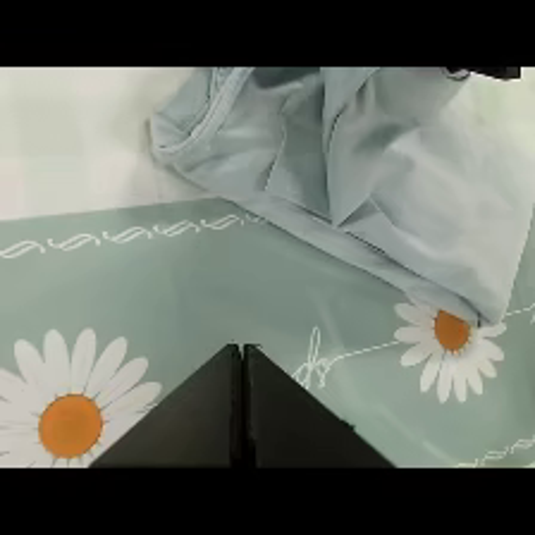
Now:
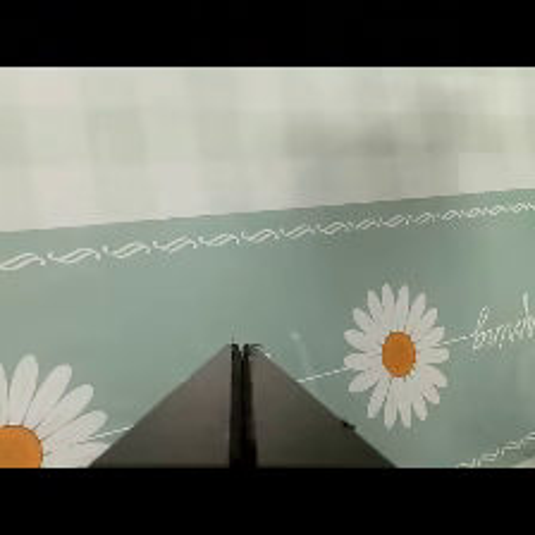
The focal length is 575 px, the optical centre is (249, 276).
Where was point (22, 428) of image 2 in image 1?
[83, 397]
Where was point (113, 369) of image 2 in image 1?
[166, 342]
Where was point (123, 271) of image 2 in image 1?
[172, 248]
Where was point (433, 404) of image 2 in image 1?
[490, 379]
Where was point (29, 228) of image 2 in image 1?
[84, 210]
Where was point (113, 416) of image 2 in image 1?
[167, 387]
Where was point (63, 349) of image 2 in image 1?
[118, 324]
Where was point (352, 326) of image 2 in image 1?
[402, 299]
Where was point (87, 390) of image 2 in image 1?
[142, 363]
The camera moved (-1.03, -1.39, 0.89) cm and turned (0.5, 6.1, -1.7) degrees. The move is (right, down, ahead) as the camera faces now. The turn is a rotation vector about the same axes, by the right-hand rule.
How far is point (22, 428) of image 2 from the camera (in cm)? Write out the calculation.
Same point in image 1: (83, 397)
Lens distortion: small
Corrected for the turn = (83, 397) rotated by (-0.5, -6.1, 1.7) degrees = (10, 401)
Disparity in y = 401 - 428 = -27 px
Pixels from centre = 401 - 276 = 125 px
Depth = (focal length · move down - pixels from centre · move ahead) / disparity = (575 · (-1.39) - 125 · 0.89) / (-27) = (-799.25 - 111.25) / (-27) = -910.5 / (-27) = 33.7 cm
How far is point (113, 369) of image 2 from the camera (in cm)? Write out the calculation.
Same point in image 1: (166, 342)
Lens distortion: small
Corrected for the turn = (166, 342) rotated by (-0.5, -6.1, 1.7) degrees = (100, 345)
Disparity in y = 345 - 369 = -24 px
Pixels from centre = 345 - 276 = 69 px
Depth = (focal length · move down - pixels from centre · move ahead) / disparity = (575 · (-1.39) - 69 · 0.89) / (-24) = (-799.25 - 61.41) / (-24) = -860.66 / (-24) = 35.9 cm
